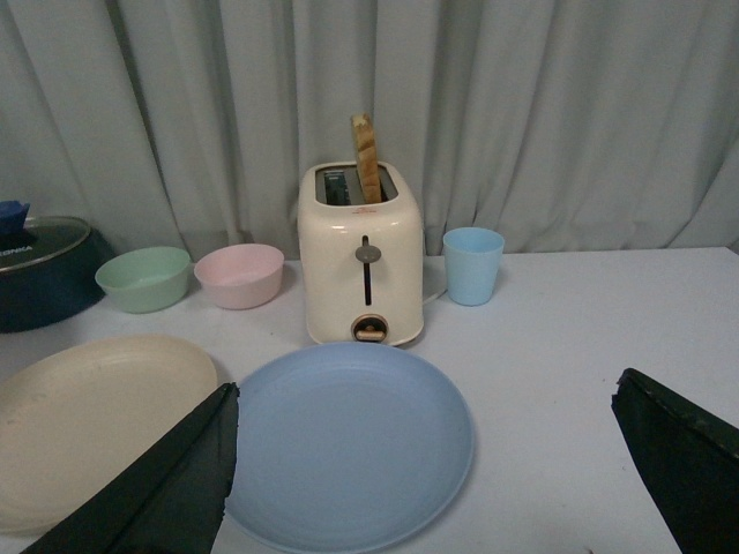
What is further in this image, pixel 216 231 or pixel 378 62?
pixel 216 231

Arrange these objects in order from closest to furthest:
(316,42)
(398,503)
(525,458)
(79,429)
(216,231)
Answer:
(398,503), (525,458), (79,429), (316,42), (216,231)

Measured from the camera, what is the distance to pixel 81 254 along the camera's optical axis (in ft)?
1.956

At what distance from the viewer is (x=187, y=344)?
18.91 inches

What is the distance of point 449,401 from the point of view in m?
0.430

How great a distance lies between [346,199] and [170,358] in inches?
10.12

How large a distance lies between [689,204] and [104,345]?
80.4cm

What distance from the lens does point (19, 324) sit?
1.876 ft

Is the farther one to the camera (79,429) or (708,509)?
(79,429)

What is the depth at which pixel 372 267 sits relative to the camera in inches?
18.06

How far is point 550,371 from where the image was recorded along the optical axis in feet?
1.618

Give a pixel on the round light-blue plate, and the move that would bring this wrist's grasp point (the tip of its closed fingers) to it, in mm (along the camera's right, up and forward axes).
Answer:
[346,444], offset (-28, -121, 306)

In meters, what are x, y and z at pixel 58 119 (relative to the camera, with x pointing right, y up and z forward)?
(-0.388, 0.203, 0.566)

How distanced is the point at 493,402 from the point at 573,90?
0.410 m

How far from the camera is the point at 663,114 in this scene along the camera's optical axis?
597 millimetres

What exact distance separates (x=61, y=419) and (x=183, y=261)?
0.277m

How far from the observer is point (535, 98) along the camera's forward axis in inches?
22.93

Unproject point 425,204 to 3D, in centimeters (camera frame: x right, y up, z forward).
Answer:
(7.9, 11.1, 65.9)
